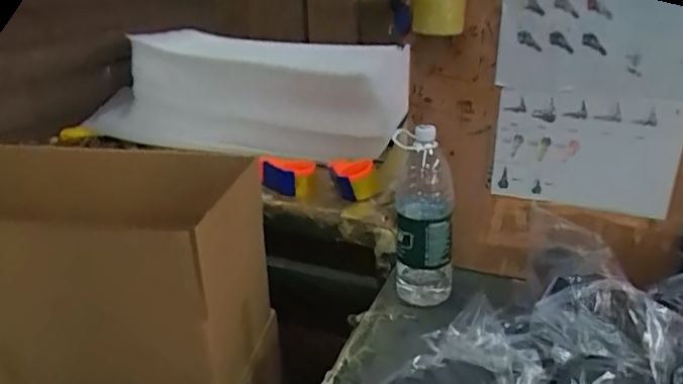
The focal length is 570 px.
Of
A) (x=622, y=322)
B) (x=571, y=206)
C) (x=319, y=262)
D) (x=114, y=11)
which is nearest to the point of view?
(x=622, y=322)

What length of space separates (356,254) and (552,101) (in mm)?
506

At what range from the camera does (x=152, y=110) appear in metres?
1.57

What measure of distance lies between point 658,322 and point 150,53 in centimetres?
138.9

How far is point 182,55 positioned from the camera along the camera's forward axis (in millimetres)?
1579

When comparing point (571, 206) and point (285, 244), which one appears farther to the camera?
point (285, 244)

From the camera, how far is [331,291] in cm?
129.8

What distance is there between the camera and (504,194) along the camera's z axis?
3.441 feet

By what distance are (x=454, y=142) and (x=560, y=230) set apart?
0.24m

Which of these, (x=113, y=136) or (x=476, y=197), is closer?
(x=476, y=197)

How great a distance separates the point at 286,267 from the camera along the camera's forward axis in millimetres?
1336

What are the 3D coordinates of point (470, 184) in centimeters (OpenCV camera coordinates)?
(24.0, -1.4, 106.4)

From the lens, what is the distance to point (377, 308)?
3.332 ft

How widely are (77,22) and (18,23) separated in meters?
0.15

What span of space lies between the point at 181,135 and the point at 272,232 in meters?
0.46

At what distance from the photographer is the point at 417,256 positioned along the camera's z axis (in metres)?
1.00

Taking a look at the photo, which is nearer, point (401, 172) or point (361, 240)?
point (401, 172)

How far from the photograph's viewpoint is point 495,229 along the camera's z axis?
3.491 ft

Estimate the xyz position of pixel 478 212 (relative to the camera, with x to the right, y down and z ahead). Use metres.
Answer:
(0.256, 0.039, 1.067)

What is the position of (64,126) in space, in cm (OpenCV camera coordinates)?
(-77.1, -18.1, 158.8)

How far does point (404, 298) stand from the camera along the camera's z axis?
105.8 centimetres

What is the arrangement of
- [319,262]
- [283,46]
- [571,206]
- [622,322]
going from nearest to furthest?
[622,322]
[571,206]
[319,262]
[283,46]

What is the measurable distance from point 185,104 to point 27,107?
1.450 ft
